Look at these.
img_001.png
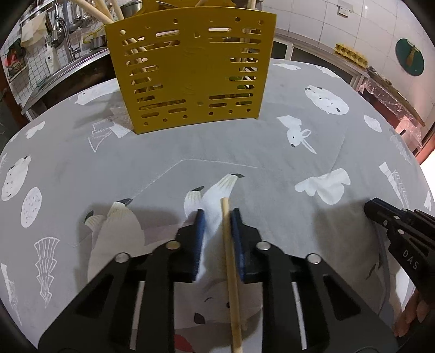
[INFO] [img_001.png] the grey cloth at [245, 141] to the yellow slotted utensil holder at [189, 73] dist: 0.09 meters
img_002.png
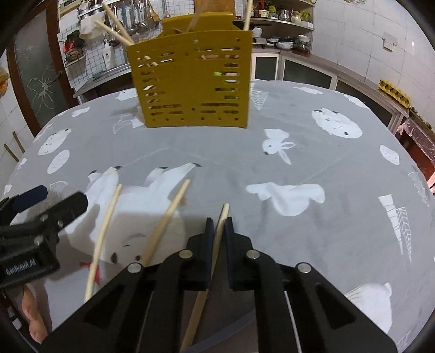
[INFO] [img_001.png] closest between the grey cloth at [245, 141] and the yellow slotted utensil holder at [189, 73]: the yellow slotted utensil holder
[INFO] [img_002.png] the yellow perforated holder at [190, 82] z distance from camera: 0.17 meters
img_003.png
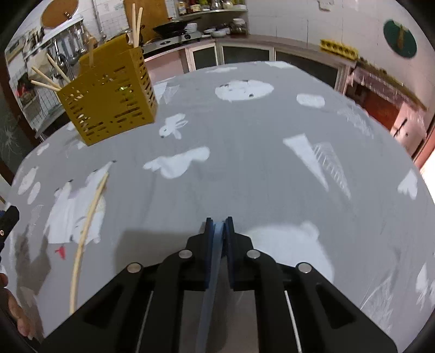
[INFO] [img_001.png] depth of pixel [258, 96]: 0.17 meters
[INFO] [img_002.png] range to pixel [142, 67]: 0.16 meters
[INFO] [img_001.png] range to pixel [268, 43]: 0.12 meters
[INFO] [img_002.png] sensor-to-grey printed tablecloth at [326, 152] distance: 0.18 meters
